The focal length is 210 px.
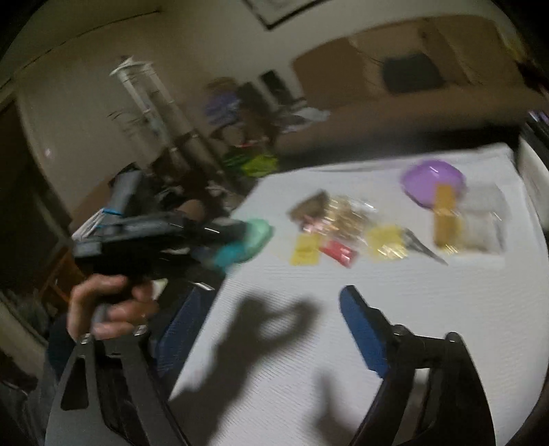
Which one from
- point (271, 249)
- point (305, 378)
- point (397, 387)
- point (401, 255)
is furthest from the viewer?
point (271, 249)

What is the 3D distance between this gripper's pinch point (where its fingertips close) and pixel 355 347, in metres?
0.192

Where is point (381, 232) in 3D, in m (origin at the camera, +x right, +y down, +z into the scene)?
(0.202, 0.009, 0.338)

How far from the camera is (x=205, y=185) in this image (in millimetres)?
1185

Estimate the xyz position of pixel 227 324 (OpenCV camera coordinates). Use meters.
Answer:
(-0.080, 0.187, 0.376)

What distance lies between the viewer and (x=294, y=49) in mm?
1300

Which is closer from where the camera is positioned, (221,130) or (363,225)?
(363,225)

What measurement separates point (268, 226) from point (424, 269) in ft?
1.211

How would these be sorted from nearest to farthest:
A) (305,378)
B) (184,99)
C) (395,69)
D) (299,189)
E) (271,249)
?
1. (305,378)
2. (271,249)
3. (299,189)
4. (395,69)
5. (184,99)

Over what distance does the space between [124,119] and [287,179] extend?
5.138ft

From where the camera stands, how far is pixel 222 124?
1.875m

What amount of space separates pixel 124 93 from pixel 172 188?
1112 millimetres

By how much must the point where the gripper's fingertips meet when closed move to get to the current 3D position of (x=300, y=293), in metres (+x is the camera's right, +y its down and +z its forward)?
(0.054, 0.076, 0.217)

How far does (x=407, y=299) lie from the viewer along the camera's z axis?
0.759ft

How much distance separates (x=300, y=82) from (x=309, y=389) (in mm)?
1867

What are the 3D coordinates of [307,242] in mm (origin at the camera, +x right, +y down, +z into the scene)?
(82, 29, 434)

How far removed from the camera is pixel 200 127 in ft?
6.153

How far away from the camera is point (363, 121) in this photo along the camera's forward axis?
0.872 m

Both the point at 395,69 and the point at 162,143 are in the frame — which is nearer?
the point at 395,69

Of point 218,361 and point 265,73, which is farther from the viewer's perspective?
point 265,73

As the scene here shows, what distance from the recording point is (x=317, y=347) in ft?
0.839

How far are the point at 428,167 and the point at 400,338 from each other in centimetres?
44.6

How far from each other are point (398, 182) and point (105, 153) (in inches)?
73.77

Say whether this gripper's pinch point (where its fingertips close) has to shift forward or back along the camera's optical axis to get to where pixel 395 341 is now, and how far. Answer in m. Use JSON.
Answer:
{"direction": "back", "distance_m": 0.060}

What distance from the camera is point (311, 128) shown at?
1.114 meters

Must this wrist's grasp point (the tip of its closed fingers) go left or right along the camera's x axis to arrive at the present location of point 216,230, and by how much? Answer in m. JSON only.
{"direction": "left", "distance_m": 0.049}

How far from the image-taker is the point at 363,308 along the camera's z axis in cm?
9.5
